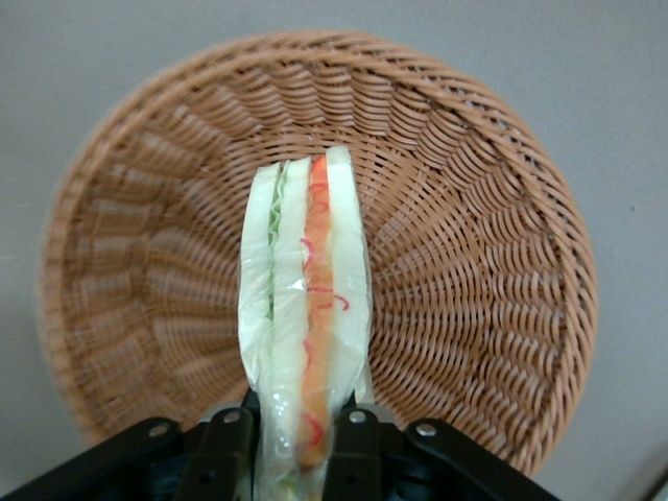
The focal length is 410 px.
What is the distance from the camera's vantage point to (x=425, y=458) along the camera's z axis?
10.2 cm

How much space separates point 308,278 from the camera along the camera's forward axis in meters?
0.160

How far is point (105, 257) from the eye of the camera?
23.2cm

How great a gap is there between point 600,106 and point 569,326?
0.134 metres

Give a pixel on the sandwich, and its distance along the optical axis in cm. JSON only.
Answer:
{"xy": [304, 312], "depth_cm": 15.3}

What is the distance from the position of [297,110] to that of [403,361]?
16.3 centimetres

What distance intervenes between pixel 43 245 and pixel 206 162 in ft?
0.315

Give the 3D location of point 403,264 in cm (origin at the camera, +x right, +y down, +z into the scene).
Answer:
(4.0, 0.5, 24.2)

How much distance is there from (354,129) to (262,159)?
5.6cm

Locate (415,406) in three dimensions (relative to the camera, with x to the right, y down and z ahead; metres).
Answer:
(0.051, 0.097, 0.260)

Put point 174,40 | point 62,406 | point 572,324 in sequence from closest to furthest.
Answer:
1. point 572,324
2. point 174,40
3. point 62,406

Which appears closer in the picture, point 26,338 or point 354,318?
point 354,318

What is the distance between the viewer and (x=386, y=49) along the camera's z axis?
18.4 centimetres

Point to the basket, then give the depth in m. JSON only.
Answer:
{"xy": [471, 262], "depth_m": 0.242}

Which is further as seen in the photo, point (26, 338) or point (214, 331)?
point (26, 338)

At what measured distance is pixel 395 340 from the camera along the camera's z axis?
0.253 meters

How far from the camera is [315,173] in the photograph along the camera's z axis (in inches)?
7.27

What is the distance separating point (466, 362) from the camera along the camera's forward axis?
25.2cm

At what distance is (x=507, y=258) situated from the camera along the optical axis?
0.228 metres
